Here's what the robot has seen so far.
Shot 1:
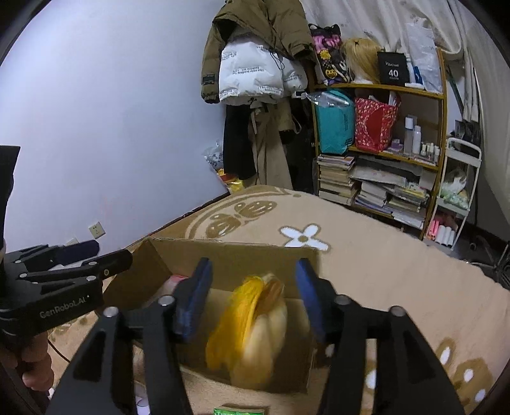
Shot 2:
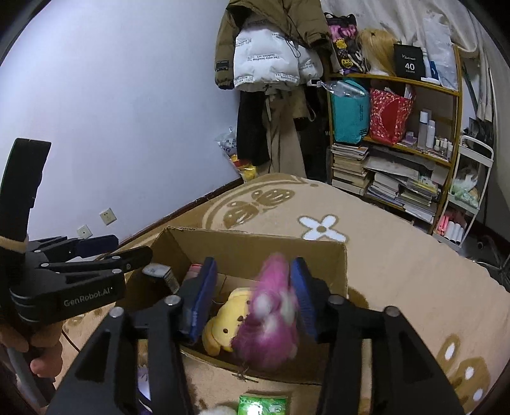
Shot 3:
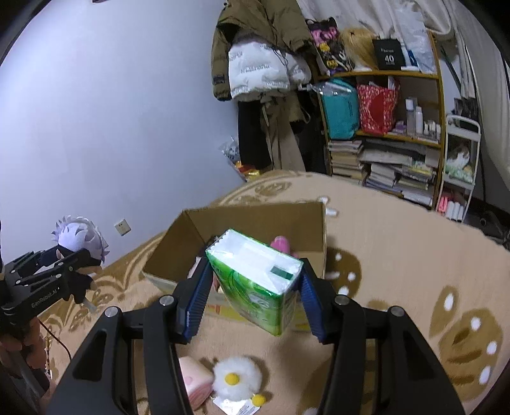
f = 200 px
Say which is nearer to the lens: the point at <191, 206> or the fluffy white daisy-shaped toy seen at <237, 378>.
The fluffy white daisy-shaped toy seen at <237, 378>.
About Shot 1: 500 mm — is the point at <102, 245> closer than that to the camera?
Nope.
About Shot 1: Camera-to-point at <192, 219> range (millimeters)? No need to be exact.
526 mm.
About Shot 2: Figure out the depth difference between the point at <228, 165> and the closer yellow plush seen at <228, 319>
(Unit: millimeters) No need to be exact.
1124 mm.
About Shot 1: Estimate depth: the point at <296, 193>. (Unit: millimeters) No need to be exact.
546 mm.
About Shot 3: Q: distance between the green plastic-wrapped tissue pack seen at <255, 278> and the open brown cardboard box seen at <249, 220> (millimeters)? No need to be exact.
217 mm.
